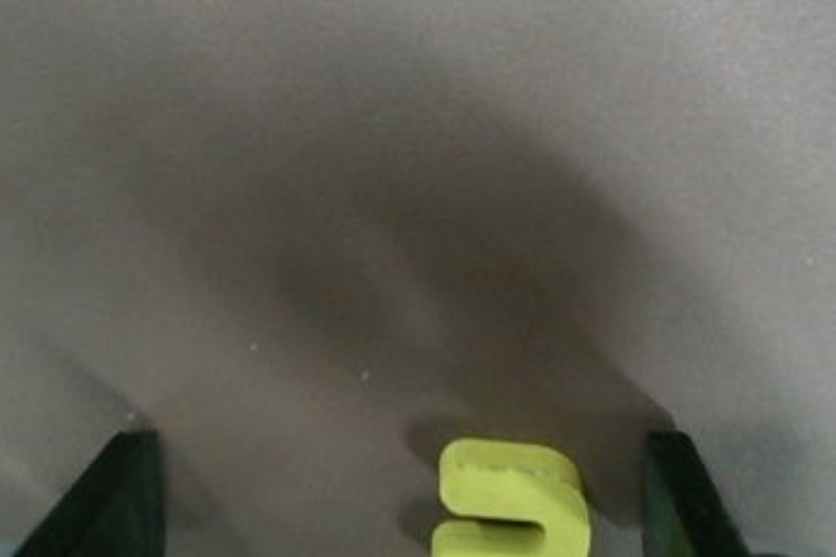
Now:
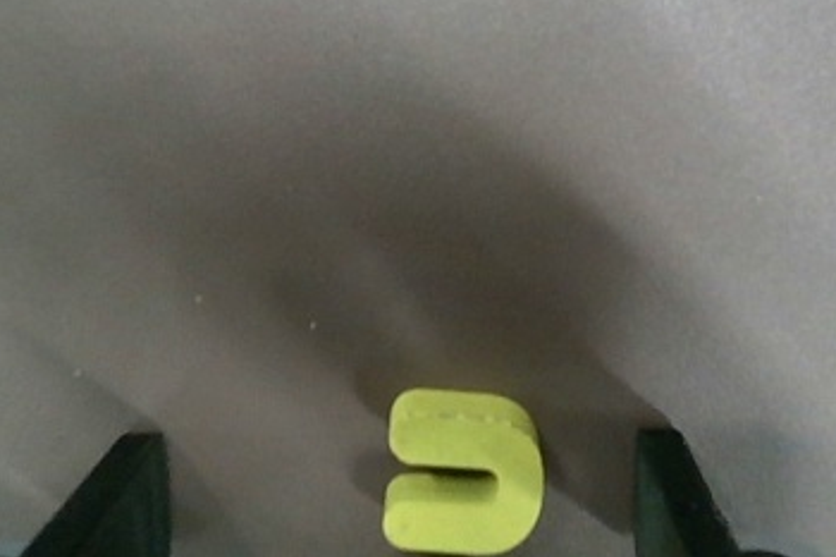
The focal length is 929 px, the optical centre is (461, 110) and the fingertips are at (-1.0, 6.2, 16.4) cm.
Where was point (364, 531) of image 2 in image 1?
out of view
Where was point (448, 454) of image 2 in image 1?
[497, 506]
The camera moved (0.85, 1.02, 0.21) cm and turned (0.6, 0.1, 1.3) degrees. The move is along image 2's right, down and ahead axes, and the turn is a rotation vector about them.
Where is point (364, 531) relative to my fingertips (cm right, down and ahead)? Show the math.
Match in image 1: out of view, so can't triangulate
Estimated depth ≈ 15.0 cm
Right of the camera = (x − centre x) × depth ÷ focal length = (364 − 461) × 15.0 ÷ 929 = -1.6 cm
Down from the camera = (y − centre y) × depth ÷ focal length = (531 − 110) × 15.0 ÷ 929 = 6.8 cm
From the fingertips = (right, down, depth) − fingertips = (-1.6, 6.8, 15.0) − (-1.0, 6.2, 16.4) = (-0.6, 0.6, -1.4) cm
If I closed now, would that point be between the fingertips? yes
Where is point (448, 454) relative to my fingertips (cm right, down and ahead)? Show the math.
Match in image 1: (497, 506)
Lens distortion: small
With the camera's turn undone = (497, 506) rotated by (-0.6, -0.1, -1.3) degrees = (505, 517)
Parallax in y = 517 − 454 = 63 px
Pixels from centre = 517 − 110 = 407 px
Depth = (focal length × move down − pixels from centre × move ahead) ÷ parallax = (929 × 1.02 − 407 × 0.21) ÷ 63 = (947.58 − 85.47) ÷ 63 = 862.11 ÷ 63 = 13.7 cm
Right of the camera = (x − centre x) × depth ÷ focal length = (448 − 461) × 13.7 ÷ 929 = -0.2 cm
Down from the camera = (y − centre y) × depth ÷ focal length = (454 − 110) × 13.7 ÷ 929 = 5.1 cm
From the fingertips = (right, down, depth) − fingertips = (-0.2, 5.1, 13.7) − (-1.0, 6.2, 16.4) = (0.8, -1.1, -2.7) cm
If I closed now, would that point be between the fingertips? maybe
